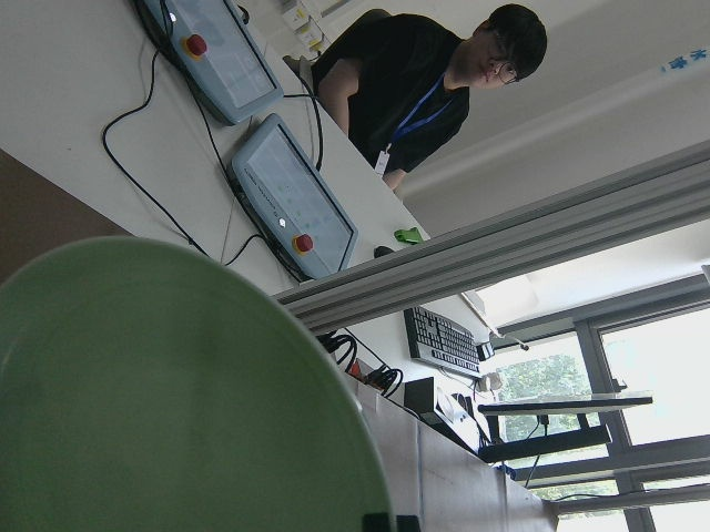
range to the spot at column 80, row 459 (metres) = 0.195
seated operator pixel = column 422, row 78
